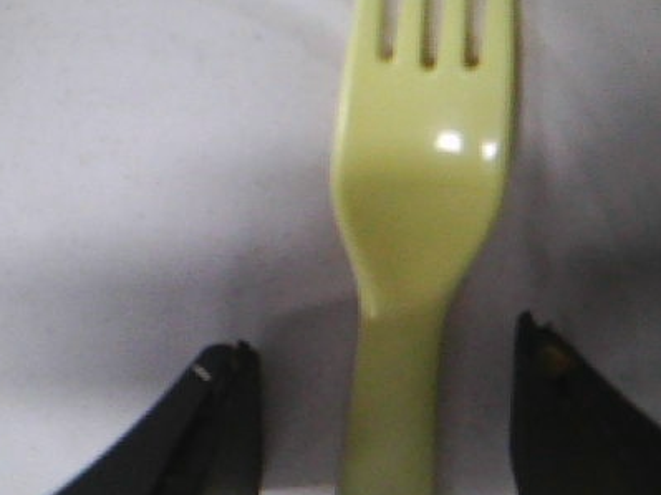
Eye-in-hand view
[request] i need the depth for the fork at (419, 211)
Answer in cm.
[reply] 11.7 cm
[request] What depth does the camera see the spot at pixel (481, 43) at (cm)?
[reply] 11.1 cm
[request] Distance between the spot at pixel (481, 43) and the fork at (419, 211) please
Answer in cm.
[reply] 2.5 cm
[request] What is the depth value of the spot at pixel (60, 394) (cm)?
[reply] 13.8 cm
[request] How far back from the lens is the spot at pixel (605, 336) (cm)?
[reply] 11.9 cm
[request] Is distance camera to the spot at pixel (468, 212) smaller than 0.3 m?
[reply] yes
